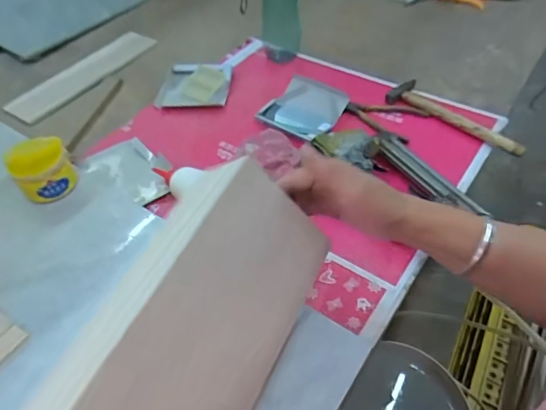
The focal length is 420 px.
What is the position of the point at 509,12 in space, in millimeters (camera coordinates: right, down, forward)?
(574, -467, 1027)

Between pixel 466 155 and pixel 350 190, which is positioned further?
pixel 466 155

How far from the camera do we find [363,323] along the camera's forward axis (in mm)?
485

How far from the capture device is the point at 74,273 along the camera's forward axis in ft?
1.756

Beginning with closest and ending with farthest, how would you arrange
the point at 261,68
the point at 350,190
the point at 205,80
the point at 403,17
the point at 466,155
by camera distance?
the point at 350,190 → the point at 466,155 → the point at 205,80 → the point at 261,68 → the point at 403,17

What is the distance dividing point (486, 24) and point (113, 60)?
33.82 inches

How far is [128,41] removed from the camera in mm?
908

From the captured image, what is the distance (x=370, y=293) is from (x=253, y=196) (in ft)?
0.801

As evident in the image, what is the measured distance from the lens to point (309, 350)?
45.9 centimetres

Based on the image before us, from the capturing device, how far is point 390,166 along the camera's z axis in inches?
24.75

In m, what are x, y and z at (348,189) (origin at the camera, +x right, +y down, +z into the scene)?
(0.065, -0.013, 0.364)

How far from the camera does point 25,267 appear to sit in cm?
54.1

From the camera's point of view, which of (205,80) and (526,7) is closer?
(205,80)

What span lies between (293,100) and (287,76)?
14.0 centimetres

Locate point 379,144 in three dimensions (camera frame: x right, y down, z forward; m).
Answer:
(0.163, -0.092, 0.649)

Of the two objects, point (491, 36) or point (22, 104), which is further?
point (491, 36)

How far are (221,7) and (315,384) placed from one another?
0.820 meters

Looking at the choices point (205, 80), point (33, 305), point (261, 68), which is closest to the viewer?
point (33, 305)

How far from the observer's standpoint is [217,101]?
83.3 centimetres

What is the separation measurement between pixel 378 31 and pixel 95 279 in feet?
2.698

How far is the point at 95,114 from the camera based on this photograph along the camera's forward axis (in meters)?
0.846

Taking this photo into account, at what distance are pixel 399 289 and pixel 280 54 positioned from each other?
59.0cm

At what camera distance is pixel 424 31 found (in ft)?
3.202
